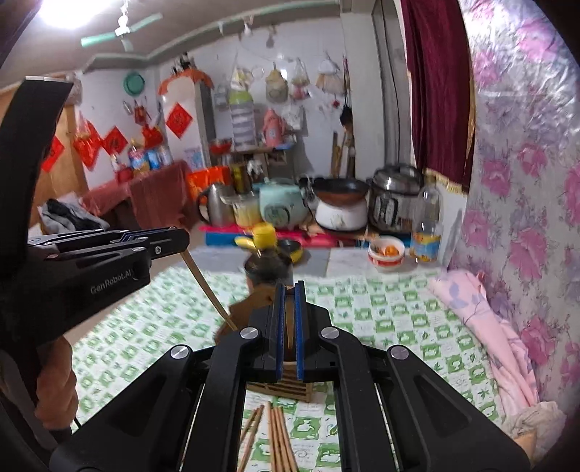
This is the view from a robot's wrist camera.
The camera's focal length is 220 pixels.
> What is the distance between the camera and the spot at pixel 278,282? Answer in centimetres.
About 31.5 centimetres.
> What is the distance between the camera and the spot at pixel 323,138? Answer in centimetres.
About 224.3 centimetres.
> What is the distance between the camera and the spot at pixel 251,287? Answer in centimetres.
About 32.5 centimetres.
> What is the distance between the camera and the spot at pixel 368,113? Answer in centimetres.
About 183.8 centimetres.
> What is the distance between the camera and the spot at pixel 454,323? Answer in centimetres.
About 38.5 centimetres.
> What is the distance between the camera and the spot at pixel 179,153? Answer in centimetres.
About 229.3 centimetres.
